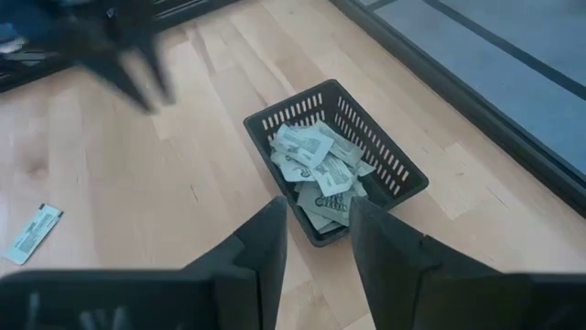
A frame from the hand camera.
whats the distance to the bin at column 334, row 151 from the gripper fingers
Measure in inches.
Answer:
I estimate 7.8 inches.
